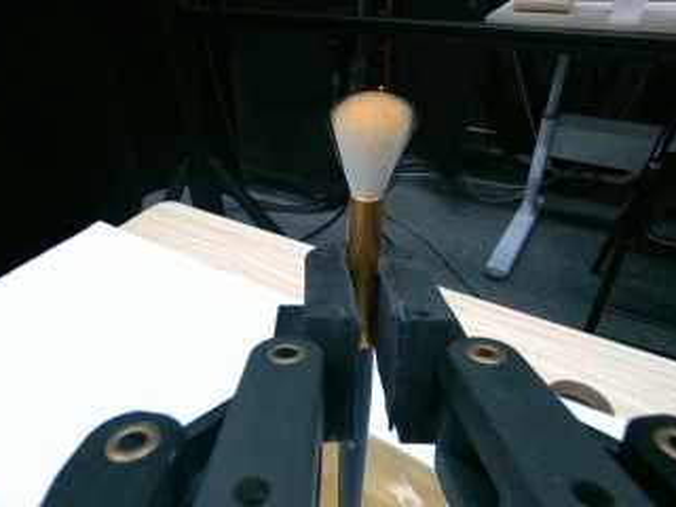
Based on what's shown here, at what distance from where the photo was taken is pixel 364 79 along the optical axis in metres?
1.99

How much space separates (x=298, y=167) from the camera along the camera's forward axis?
67.94 inches

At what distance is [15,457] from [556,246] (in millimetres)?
1576

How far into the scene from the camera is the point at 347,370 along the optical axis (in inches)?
3.03

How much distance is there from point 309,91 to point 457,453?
62.37 inches

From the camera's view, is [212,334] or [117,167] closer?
[212,334]

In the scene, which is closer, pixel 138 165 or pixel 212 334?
pixel 212 334

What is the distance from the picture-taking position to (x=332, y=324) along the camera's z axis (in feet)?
0.25

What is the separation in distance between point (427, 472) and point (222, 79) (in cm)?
152.1

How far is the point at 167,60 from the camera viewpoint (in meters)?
1.34

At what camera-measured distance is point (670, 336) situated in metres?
1.22

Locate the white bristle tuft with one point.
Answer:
(372, 127)

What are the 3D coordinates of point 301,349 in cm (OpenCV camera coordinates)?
(-0.6, 1.5, 7.0)

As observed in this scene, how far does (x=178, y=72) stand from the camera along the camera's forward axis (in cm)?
135.4

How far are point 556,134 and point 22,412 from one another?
1.57 m

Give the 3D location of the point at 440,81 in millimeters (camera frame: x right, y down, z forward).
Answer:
(385, -651, 1748)

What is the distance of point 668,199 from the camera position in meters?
0.95

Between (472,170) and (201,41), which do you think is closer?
(201,41)
